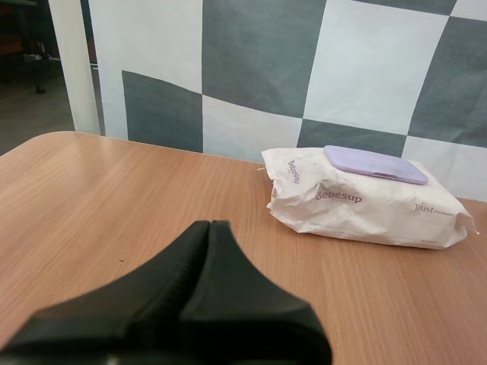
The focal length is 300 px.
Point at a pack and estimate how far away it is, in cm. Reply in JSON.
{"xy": [364, 201], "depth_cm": 30.2}
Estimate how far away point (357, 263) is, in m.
0.311
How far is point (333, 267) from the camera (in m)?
0.303
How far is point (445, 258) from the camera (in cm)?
33.0
